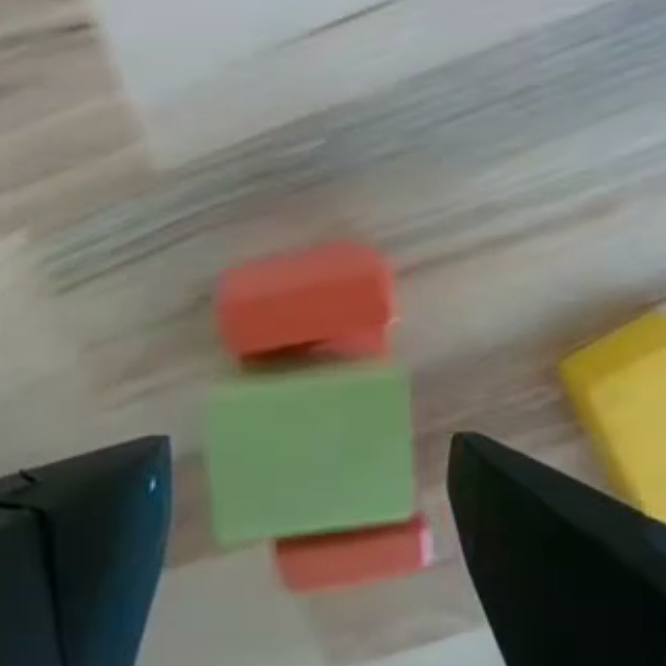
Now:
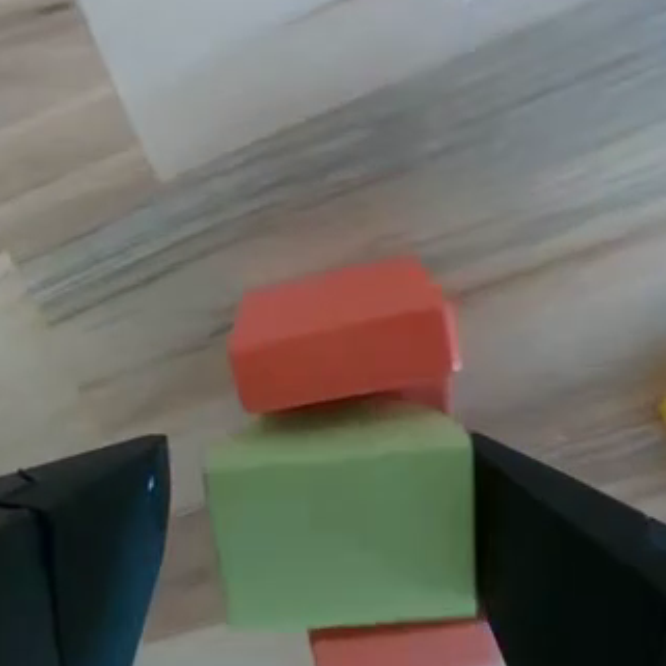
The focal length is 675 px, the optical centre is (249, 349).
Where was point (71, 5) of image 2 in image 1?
[94, 25]
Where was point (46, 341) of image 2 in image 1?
[54, 306]
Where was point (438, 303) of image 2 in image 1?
[381, 270]
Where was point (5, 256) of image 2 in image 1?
[21, 232]
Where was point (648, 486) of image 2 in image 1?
[552, 436]
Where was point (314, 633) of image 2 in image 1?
[279, 542]
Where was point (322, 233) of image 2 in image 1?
[289, 220]
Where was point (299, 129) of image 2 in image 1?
[273, 134]
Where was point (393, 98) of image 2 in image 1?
[348, 112]
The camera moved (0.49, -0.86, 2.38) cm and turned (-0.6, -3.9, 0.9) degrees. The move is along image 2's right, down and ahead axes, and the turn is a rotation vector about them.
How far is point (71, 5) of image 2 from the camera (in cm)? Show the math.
Same point in image 1: (94, 25)
Lens distortion: small
Corrected for the turn = (94, 25) rotated by (0.6, 3.9, -0.9) degrees = (136, 23)
Shift in x = 136 - 71 = 65 px
Pixels from centre = 136 - 249 = -113 px
Depth = (focal length × move right - pixels from centre × move ahead) / shift = (675 × 0.49 - (-113) × 2.38) / 65 = (330.75 - (-268.94)) / 65 = 599.69 / 65 = 9.2 cm
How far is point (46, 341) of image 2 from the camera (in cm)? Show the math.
Same point in image 1: (54, 306)
Lens distortion: small
Corrected for the turn = (54, 306) rotated by (0.6, 3.9, -0.9) degrees = (102, 302)
Shift in x = 102 - 46 = 56 px
Pixels from centre = 102 - 249 = -147 px
Depth = (focal length × move right - pixels from centre × move ahead) / shift = (675 × 0.49 - (-147) × 2.38) / 56 = (330.75 - (-349.86)) / 56 = 680.61 / 56 = 12.2 cm
